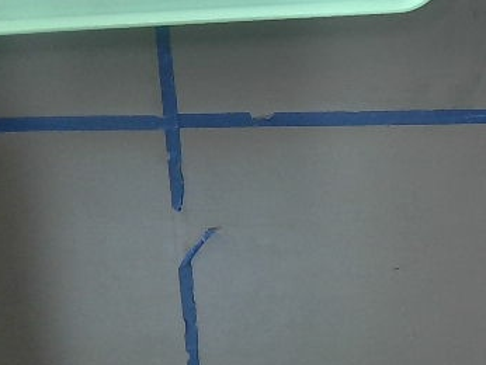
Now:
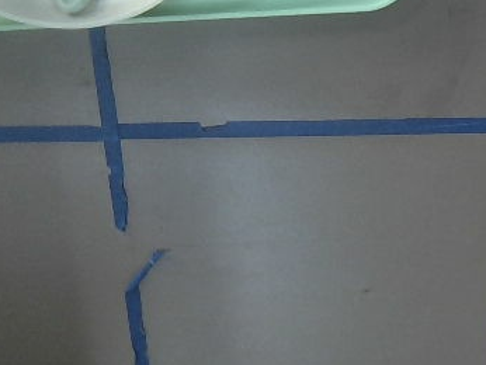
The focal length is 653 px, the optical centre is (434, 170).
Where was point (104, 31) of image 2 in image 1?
[168, 30]
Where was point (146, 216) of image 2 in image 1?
[200, 198]
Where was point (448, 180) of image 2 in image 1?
[472, 166]
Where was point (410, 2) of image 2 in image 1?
[439, 5]
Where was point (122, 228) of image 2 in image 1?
[178, 208]
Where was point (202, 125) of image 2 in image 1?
[252, 115]
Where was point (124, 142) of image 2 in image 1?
[182, 130]
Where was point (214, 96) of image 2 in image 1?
[262, 89]
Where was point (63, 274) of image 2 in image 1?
[124, 250]
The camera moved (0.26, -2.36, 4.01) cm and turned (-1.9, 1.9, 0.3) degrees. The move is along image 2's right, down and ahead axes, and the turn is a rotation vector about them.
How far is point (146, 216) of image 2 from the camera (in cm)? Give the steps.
Match in image 1: (200, 198)
Lens distortion: small
With the camera's turn undone = (200, 198) rotated by (1.9, -1.9, -0.3) degrees = (176, 178)
Shift in y = 178 - 216 = -38 px
Pixels from centre = 178 - 170 = 8 px
Depth = (focal length * move down - pixels from centre * move ahead) / shift = (653 * (-2.36) - 8 * 4.01) / (-38) = (-1541.08 - 32.08) / (-38) = -1573.16 / (-38) = 41.4 cm
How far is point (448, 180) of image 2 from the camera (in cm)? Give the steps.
Match in image 1: (472, 166)
Lens distortion: small
With the camera's turn undone = (472, 166) rotated by (1.9, -1.9, -0.3) degrees = (450, 144)
Shift in y = 144 - 180 = -36 px
Pixels from centre = 144 - 170 = -26 px
Depth = (focal length * move down - pixels from centre * move ahead) / shift = (653 * (-2.36) - (-26) * 4.01) / (-36) = (-1541.08 - (-104.26)) / (-36) = -1436.82 / (-36) = 39.9 cm
